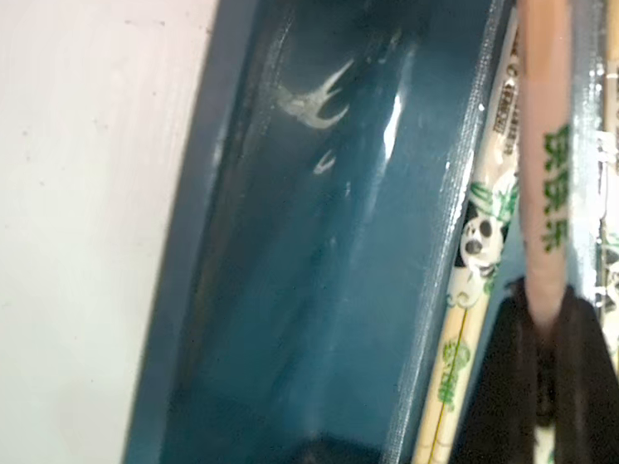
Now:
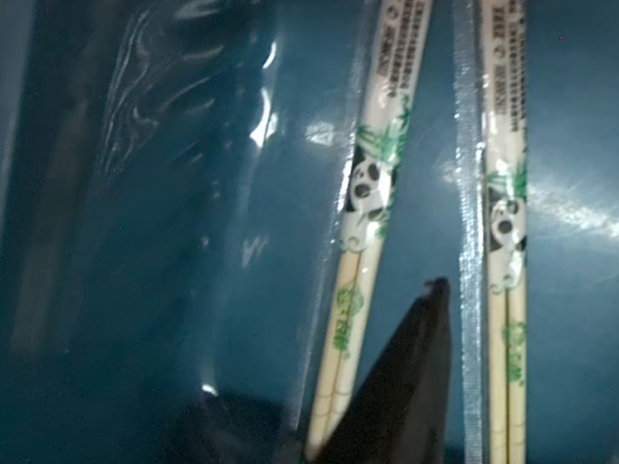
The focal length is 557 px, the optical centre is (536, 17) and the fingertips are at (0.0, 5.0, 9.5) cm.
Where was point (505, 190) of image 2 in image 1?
out of view
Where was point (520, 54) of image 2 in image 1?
out of view
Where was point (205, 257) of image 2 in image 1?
[318, 309]
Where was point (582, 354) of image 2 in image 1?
out of view
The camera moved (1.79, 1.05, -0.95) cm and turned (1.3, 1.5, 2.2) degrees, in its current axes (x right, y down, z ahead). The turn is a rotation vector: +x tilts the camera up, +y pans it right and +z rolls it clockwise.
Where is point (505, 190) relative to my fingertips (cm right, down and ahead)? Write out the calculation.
In image 1: out of view, so can't triangulate
Estimated depth ≈ 15.1 cm
Right of the camera ≈ -0.8 cm
Down from the camera ≈ 4.4 cm
Offset = (right, down, depth) - fingertips = (-0.8, 4.4, 15.1) - (0.0, 5.0, 9.5) = (-0.8, -0.6, 5.6) cm
If I closed now, would that point be between the fingertips? no
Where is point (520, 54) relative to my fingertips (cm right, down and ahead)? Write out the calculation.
In image 1: out of view, so can't triangulate
Estimated depth ≈ 14.4 cm
Right of the camera = (x - centre x) * depth / focal length = (520 - 536) * 14.4 / 557 = -0.4 cm
Down from the camera = (y - centre y) * depth / focal length = (54 - 17) * 14.4 / 557 = 1.0 cm
Offset = (right, down, depth) - fingertips = (-0.4, 1.0, 14.4) - (0.0, 5.0, 9.5) = (-0.4, -4.0, 4.9) cm
If I closed now, would that point be between the fingertips? no
